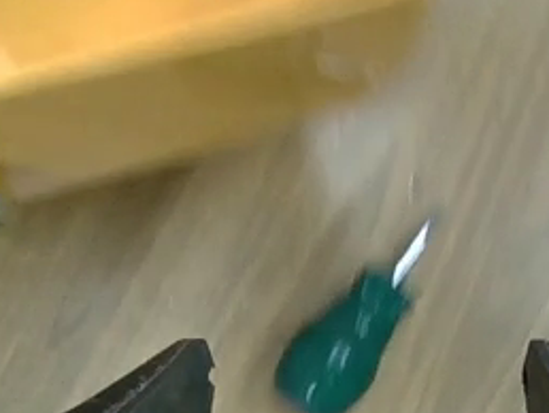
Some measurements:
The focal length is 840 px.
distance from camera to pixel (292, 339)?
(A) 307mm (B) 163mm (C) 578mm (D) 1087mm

A

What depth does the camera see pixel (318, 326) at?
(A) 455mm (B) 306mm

B

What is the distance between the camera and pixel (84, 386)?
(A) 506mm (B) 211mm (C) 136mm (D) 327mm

D

